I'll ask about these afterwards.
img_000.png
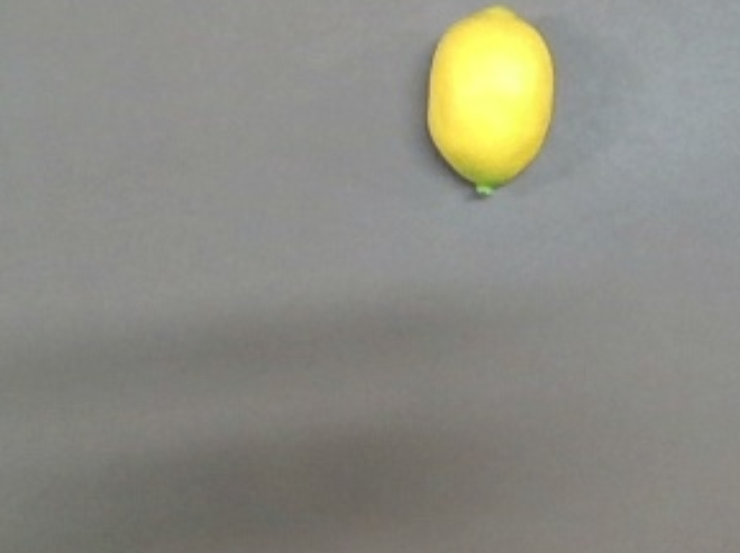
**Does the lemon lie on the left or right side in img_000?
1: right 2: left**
1: right

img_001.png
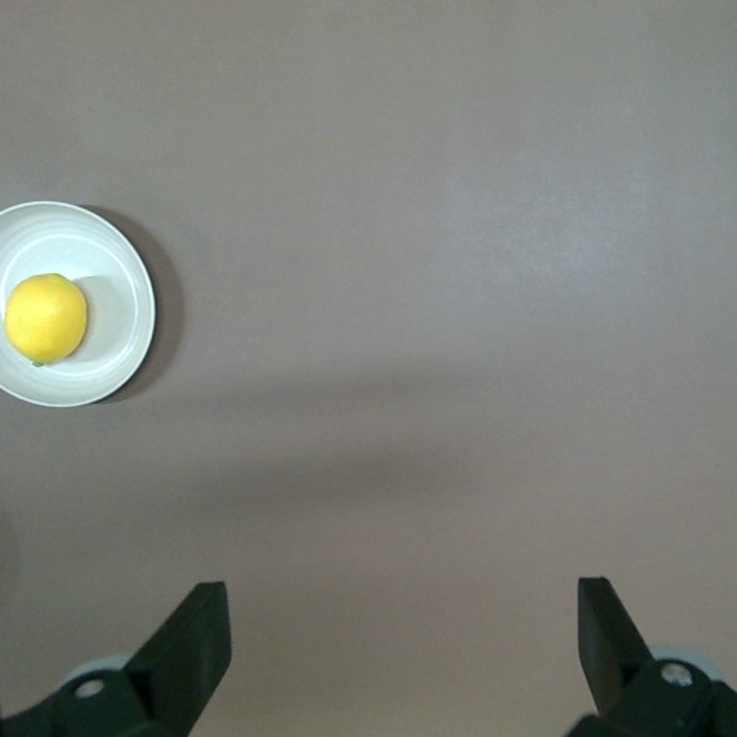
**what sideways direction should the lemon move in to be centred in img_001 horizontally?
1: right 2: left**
1: right

